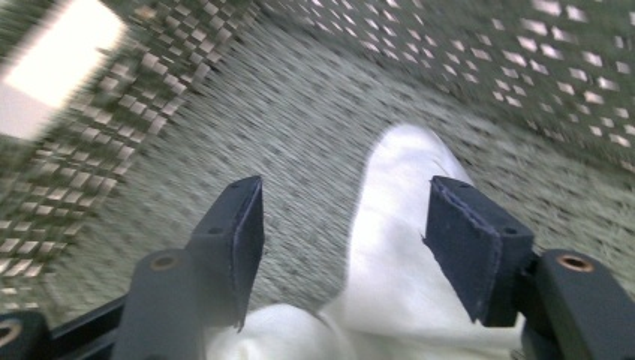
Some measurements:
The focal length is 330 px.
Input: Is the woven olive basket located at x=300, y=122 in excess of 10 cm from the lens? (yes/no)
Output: yes
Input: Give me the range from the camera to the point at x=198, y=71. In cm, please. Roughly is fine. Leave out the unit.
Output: 23
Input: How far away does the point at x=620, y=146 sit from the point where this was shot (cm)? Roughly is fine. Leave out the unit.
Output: 16
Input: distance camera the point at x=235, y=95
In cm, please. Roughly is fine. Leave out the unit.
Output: 23
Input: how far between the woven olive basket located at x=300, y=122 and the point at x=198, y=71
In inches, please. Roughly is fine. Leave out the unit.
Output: 3
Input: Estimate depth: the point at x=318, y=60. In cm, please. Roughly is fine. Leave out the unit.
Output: 22
